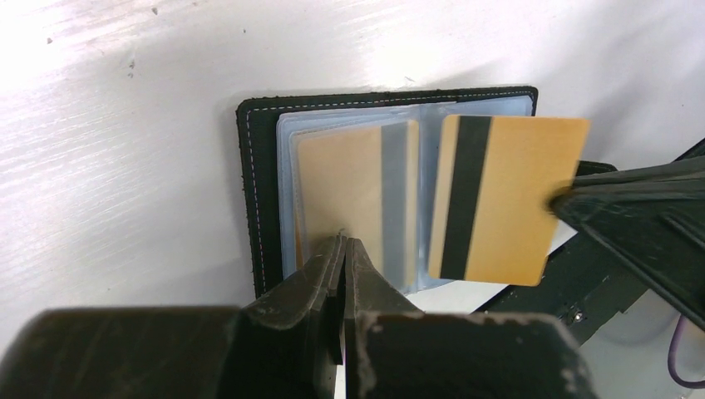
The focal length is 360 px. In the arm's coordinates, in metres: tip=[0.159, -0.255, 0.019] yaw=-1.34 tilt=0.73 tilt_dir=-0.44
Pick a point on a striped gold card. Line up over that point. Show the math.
Striped gold card: pixel (507, 155)
Spot straight below the gripper: (334, 233)
Gap right in the image ≈ 0.066 m
Gap up in the image ≈ 0.034 m
Image right, in the arm's axes = (cos(yaw), sin(yaw)) = (cos(-1.34), sin(-1.34)) = (0.229, -0.973)
Image up, in the arm's axes = (-sin(yaw), cos(yaw)) = (0.973, 0.229)
Move = gap right * image right + gap up * image up = 0.066 * (0.229, -0.973) + 0.034 * (0.973, 0.229) = (0.048, -0.056) m
Target = tip + move = (0.159, -0.255) + (0.048, -0.056) = (0.207, -0.311) m
Length of the move = sqrt(0.048^2 + (-0.056)^2) = 0.074 m
Lined up already (within 0.02 m)? 0.074 >= 0.02, so no
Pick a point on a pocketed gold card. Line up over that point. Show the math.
Pocketed gold card: pixel (358, 161)
Spot straight below the gripper: (334, 233)
Gap right in the image ≈ 0.008 m
Gap up in the image ≈ 0.033 m
Image right, in the arm's axes = (cos(yaw), sin(yaw)) = (cos(-1.34), sin(-1.34)) = (0.229, -0.973)
Image up, in the arm's axes = (-sin(yaw), cos(yaw)) = (0.973, 0.229)
Move = gap right * image right + gap up * image up = 0.008 * (0.229, -0.973) + 0.033 * (0.973, 0.229) = (0.034, 0.000) m
Target = tip + move = (0.159, -0.255) + (0.034, 0.000) = (0.193, -0.255) m
Length of the move = sqrt(0.034^2 + 0.000^2) = 0.034 m
Lined up already (within 0.02 m)? 0.034 >= 0.02, so no
